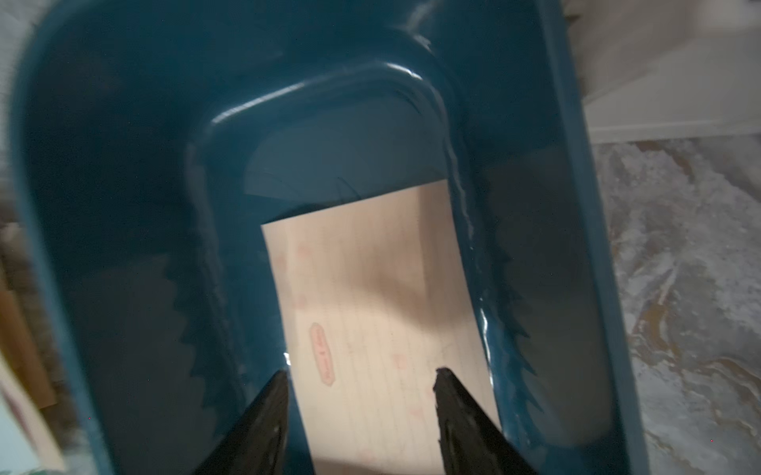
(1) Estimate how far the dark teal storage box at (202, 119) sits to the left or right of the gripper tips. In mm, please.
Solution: Left 81 mm
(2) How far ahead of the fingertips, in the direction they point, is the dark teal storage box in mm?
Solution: 77 mm
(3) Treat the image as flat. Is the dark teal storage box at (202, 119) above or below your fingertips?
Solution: Above
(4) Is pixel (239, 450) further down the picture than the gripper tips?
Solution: Yes
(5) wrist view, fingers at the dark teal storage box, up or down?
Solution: Up
